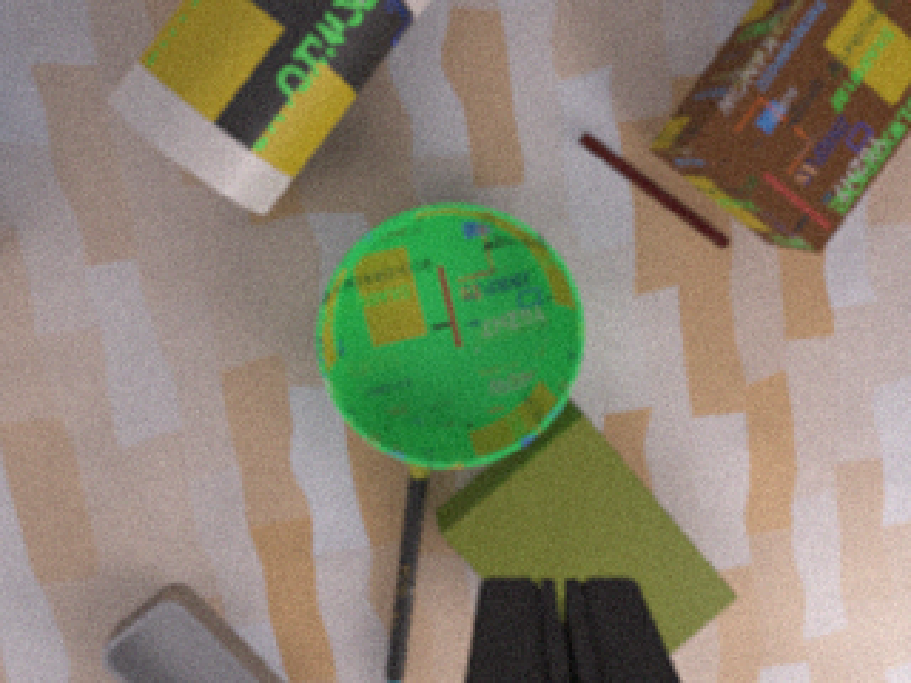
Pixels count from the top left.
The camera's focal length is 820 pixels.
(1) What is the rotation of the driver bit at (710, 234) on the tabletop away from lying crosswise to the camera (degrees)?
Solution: 34
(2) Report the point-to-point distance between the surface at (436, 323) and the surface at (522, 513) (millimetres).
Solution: 78
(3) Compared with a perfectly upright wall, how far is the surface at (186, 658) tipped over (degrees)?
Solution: 90
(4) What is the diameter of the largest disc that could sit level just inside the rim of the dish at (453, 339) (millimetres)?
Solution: 90
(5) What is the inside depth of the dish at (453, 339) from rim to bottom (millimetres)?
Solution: 27
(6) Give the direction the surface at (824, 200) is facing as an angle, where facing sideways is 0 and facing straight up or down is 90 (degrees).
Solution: 90
